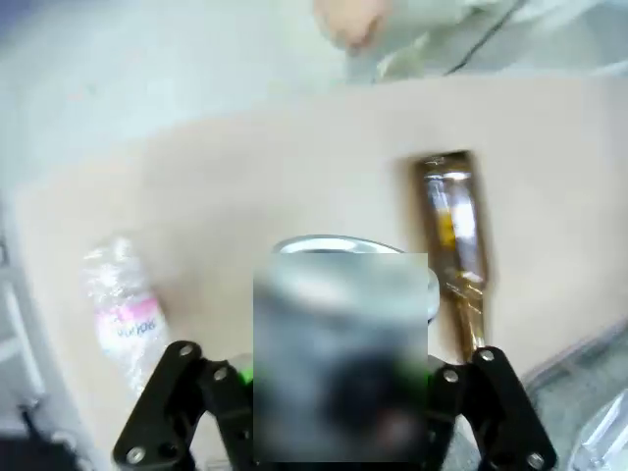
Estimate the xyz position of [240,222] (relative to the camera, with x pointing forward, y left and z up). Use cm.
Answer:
(28.1, 5.9, 1.5)

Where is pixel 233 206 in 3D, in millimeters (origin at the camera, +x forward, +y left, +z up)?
(279, 65, 27)

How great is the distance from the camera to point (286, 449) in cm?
8.1

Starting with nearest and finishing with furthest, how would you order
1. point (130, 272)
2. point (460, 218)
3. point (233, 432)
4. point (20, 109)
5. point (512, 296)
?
point (233, 432)
point (460, 218)
point (130, 272)
point (512, 296)
point (20, 109)

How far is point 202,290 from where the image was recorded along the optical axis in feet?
0.94

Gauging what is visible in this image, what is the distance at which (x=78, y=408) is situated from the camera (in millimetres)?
284

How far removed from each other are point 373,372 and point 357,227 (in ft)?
0.67

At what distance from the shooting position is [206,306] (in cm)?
28.7

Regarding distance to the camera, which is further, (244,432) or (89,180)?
(89,180)

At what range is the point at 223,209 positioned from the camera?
0.916 feet

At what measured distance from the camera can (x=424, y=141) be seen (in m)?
0.28

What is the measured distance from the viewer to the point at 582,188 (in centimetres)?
30.3

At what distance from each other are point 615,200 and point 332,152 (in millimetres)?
343

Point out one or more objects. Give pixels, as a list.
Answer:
- can (334, 248)

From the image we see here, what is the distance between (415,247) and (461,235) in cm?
5.1

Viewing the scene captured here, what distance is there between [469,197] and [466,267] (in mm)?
53

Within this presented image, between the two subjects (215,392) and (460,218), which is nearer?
(215,392)

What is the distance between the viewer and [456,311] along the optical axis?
0.900 ft
